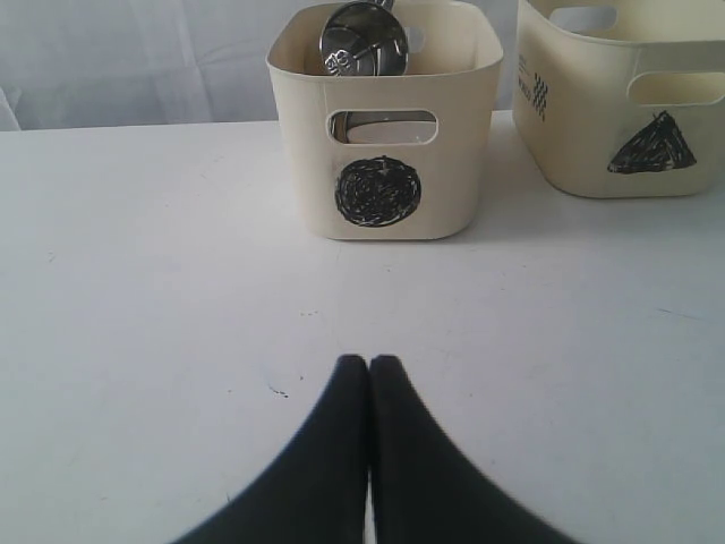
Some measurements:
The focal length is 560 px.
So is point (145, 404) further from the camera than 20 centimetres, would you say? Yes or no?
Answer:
Yes.
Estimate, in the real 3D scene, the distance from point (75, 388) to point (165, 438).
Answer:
It's about 7.8 centimetres.
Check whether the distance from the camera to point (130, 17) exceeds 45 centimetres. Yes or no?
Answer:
Yes.
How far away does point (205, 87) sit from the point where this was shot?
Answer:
Estimated at 75.1 centimetres.
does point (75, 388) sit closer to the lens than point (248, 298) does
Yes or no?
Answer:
Yes.
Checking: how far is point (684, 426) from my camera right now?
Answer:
Maybe 30.8 centimetres.
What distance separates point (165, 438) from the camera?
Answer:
The camera is 31.5 centimetres from point (165, 438).
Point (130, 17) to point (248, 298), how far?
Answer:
48.1 centimetres
